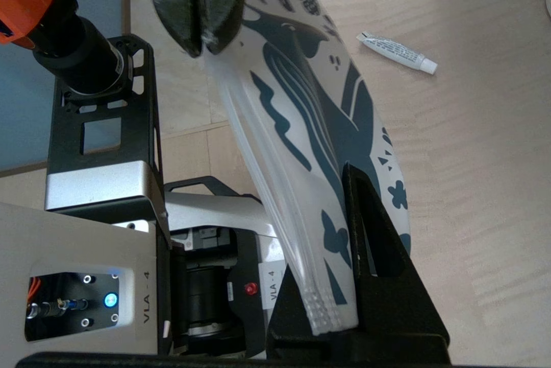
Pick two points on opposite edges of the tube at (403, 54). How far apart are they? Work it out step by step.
True size ≈ 7.8 cm
Opposite edges: (358, 34), (435, 69)
Size in the image = √((435 - 358)² + (69 - 34)²) = 85 px
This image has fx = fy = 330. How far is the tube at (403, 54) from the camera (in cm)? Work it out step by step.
Depth = focal length · true size / size in the image = 330 · 7.8 / 85 = 30.3 cm
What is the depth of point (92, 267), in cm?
32.2
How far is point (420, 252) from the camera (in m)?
0.243
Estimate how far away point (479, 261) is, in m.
0.238
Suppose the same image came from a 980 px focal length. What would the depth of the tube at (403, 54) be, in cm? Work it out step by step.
Depth = focal length · true size / size in the image = 980 · 7.8 / 85 = 89.9 cm
